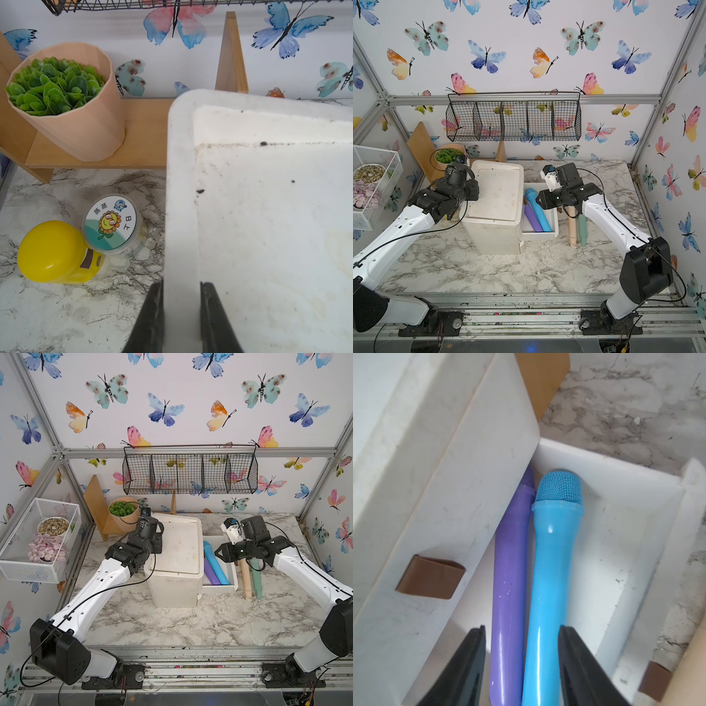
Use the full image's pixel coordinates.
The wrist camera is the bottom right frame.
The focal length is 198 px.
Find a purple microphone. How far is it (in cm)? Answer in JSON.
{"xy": [508, 581], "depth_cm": 18.9}
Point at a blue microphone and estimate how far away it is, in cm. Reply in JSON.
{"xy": [553, 566], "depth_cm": 17.5}
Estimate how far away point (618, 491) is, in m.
0.18
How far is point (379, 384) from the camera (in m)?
0.10
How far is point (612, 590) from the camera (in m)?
0.19
